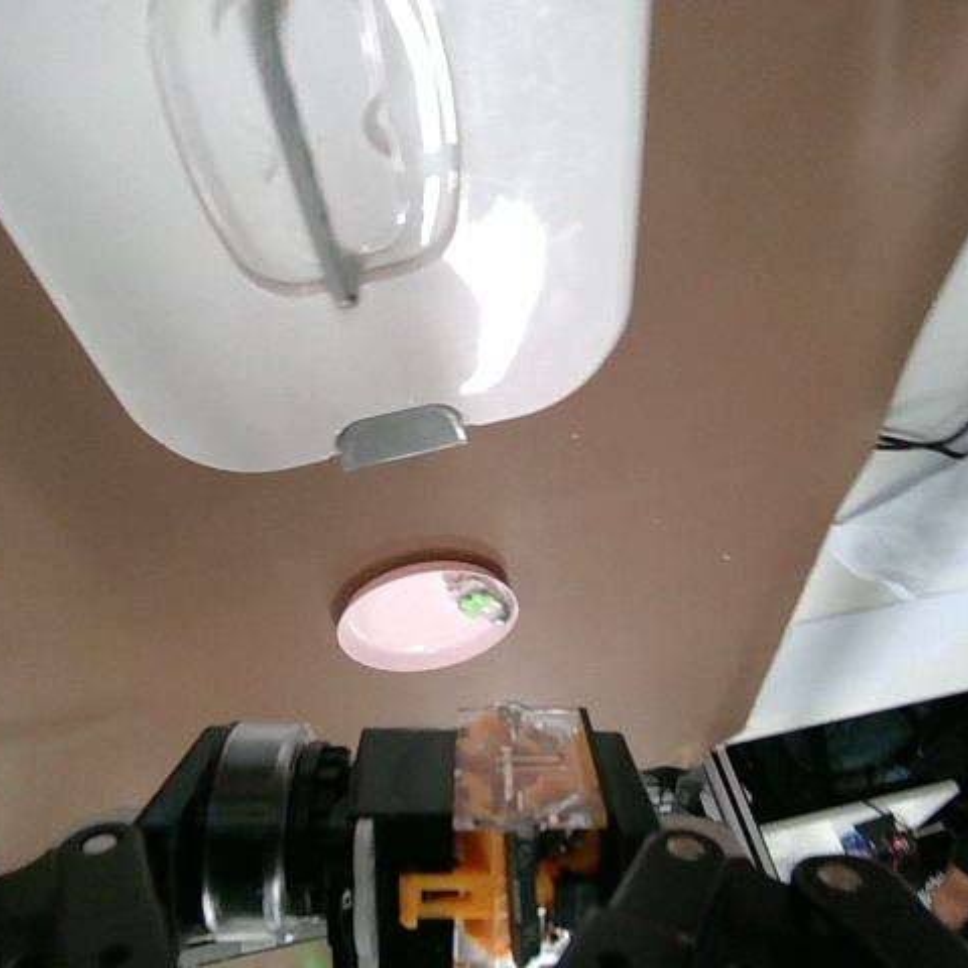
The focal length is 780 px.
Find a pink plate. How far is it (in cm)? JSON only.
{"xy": [426, 616], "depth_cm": 79.9}
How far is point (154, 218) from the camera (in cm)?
28.4
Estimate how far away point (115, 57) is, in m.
0.242
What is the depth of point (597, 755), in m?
0.136
